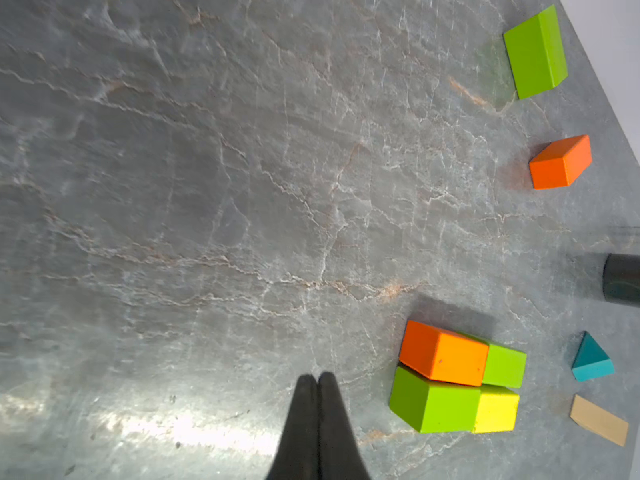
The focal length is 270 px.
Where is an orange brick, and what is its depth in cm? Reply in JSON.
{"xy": [448, 357], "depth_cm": 18.5}
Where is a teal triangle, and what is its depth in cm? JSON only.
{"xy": [592, 354], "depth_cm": 34.0}
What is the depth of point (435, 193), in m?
0.217
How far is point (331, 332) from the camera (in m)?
0.176
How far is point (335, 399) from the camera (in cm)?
8.0
